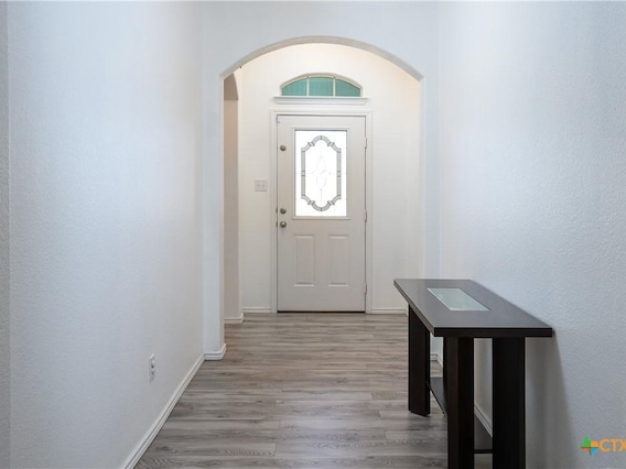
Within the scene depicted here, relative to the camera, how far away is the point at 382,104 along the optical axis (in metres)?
5.03

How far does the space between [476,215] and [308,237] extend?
275cm

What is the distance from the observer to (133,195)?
204 centimetres

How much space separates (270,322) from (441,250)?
6.48 ft

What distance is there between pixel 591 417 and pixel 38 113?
169cm

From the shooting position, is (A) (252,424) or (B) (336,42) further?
(B) (336,42)

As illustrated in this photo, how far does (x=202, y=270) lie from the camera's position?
343 centimetres

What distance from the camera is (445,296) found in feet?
7.12

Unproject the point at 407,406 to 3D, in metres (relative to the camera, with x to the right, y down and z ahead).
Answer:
(0.50, 0.91, 2.63)

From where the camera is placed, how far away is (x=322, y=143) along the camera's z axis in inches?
201

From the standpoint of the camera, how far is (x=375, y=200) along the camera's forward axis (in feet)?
16.7

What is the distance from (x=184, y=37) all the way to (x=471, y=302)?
2.19 metres

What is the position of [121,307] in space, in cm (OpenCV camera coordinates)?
(-72, 28, 190)

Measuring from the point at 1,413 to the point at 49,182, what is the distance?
592 millimetres

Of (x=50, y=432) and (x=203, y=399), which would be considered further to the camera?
(x=203, y=399)

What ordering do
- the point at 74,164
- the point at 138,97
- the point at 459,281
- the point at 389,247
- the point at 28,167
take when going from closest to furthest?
1. the point at 28,167
2. the point at 74,164
3. the point at 138,97
4. the point at 459,281
5. the point at 389,247

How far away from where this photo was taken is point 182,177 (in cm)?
288

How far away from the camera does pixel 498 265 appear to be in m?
2.17

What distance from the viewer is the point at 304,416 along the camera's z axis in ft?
8.22

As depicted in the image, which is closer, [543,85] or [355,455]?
[543,85]

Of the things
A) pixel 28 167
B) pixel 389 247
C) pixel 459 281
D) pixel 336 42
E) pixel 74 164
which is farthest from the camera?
pixel 389 247

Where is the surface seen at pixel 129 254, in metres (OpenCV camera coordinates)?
(-0.72, 0.08, 1.98)

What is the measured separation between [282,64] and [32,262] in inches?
162
